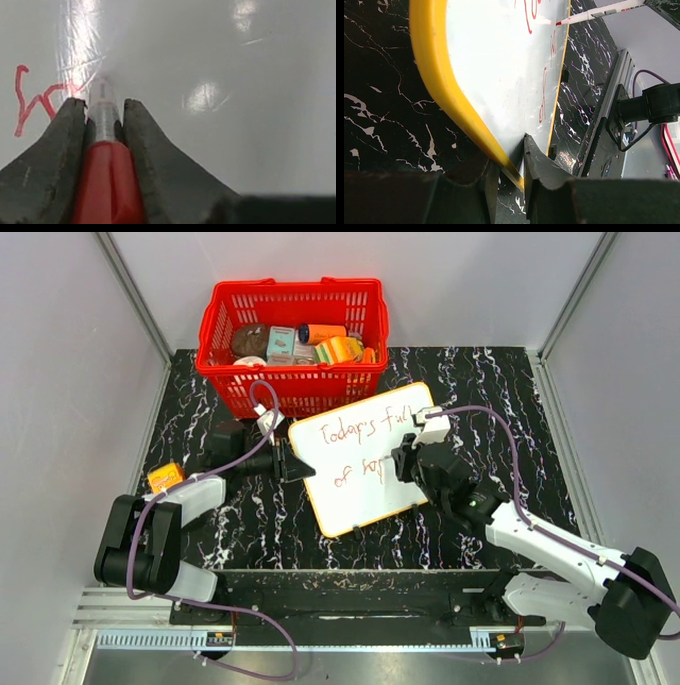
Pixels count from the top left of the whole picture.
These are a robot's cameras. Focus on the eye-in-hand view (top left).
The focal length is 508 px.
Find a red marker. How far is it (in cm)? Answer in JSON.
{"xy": [102, 220], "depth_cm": 7.8}
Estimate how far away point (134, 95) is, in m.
0.245
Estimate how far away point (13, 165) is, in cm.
9.7
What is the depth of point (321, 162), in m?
0.242
